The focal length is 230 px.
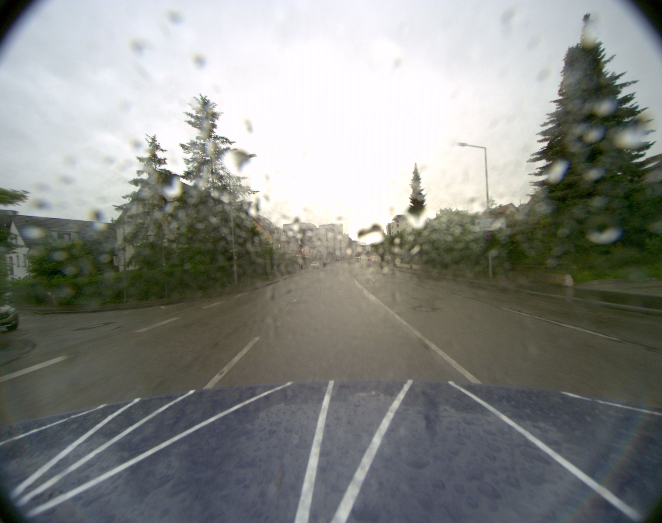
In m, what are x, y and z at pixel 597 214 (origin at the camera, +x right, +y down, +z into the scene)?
(16.82, -3.13, 14.74)

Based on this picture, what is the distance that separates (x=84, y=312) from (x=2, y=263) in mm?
11040

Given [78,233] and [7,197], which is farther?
[78,233]

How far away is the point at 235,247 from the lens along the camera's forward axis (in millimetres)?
15342

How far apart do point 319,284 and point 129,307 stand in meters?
11.5

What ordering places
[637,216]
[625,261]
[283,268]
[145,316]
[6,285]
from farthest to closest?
[283,268], [637,216], [625,261], [145,316], [6,285]

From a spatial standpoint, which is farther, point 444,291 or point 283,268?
point 283,268

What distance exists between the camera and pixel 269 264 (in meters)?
22.9

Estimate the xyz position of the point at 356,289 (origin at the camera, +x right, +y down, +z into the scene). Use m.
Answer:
(1.40, 1.48, 13.53)

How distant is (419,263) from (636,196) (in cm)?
1726

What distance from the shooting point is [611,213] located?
48.1ft

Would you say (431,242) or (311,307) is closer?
(311,307)

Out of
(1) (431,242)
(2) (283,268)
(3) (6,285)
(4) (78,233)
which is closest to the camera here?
(3) (6,285)

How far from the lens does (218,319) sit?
7.48 metres

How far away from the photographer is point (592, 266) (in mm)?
12204

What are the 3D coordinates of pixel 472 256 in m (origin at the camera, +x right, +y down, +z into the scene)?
(10.03, -0.58, 16.62)

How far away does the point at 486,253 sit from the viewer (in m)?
15.4

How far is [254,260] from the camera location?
22.1 meters

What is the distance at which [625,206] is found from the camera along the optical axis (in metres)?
13.7

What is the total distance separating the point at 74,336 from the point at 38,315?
48.7 ft

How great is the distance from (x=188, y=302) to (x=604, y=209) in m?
25.4

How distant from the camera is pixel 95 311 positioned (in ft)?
44.0

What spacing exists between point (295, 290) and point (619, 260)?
16641 millimetres
